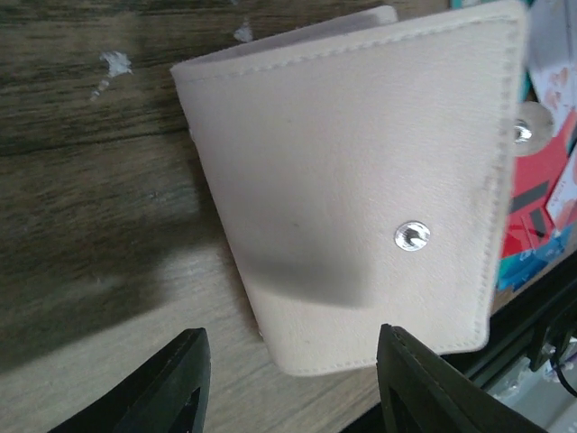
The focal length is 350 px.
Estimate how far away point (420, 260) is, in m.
0.101
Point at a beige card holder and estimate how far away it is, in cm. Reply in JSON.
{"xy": [345, 130], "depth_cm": 8.2}
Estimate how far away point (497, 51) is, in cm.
7.5
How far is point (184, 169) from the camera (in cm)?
9.6
